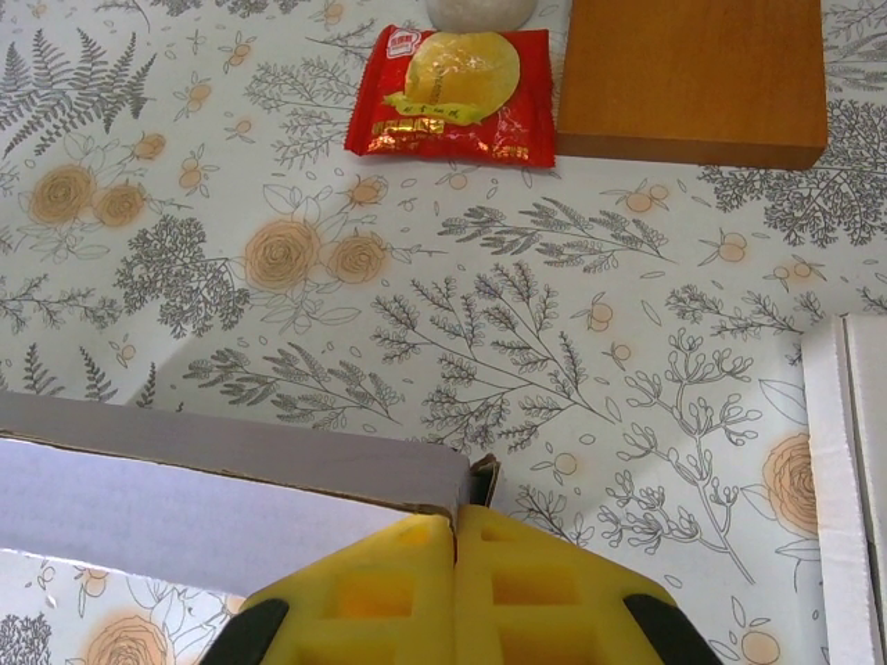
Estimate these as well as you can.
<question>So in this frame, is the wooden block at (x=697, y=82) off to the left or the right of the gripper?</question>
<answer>Right</answer>
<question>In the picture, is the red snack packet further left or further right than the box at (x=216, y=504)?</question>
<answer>Right</answer>
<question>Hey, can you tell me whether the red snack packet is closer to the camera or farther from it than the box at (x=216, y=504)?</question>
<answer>Farther</answer>
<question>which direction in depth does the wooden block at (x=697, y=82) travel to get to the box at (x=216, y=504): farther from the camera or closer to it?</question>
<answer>Closer</answer>
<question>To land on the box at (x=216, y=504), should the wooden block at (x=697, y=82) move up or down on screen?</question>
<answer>Down</answer>
